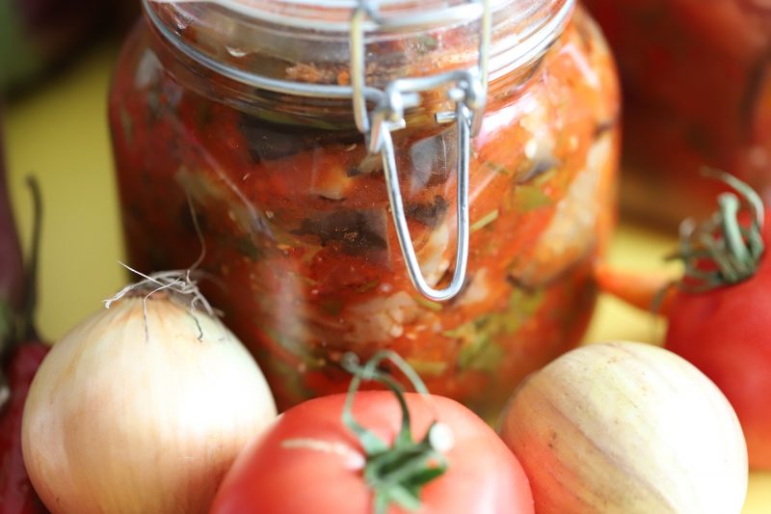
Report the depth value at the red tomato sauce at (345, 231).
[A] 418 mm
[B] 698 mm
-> A
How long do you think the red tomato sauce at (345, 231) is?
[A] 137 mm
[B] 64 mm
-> A
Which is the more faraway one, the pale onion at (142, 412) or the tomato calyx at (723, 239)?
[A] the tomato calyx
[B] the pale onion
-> A
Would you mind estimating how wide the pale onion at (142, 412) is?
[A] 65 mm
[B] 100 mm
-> A
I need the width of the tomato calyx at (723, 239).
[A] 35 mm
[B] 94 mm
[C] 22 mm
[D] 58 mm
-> A
